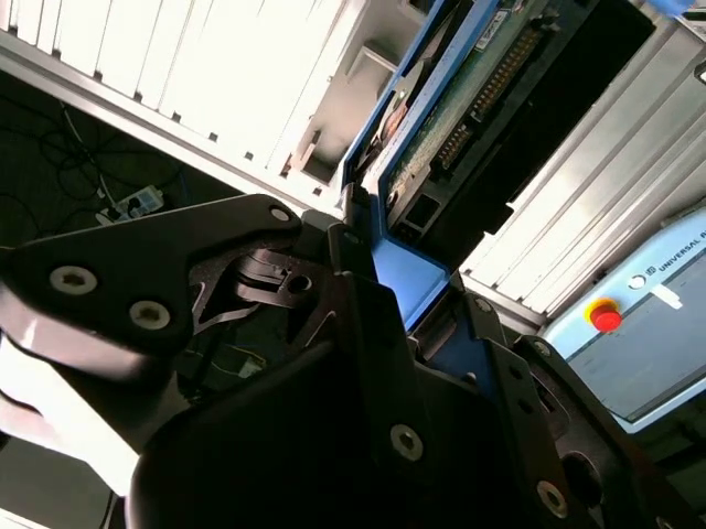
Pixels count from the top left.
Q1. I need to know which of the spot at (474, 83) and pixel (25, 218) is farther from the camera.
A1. Pixel (25, 218).

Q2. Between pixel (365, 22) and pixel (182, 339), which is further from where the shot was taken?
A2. Pixel (365, 22).

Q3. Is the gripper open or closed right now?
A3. Closed on a blue part

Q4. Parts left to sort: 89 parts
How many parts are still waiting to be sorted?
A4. 89 parts

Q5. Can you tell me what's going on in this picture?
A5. A black robot gripper is holding a blue frame with electronic parts inside it, above a ridged metal surface, with a tablet-like controller off to the right.

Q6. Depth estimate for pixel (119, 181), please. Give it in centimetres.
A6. 134.4 centimetres.

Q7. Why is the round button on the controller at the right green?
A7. It isn't green; the button is red with a yellow ring around its base.

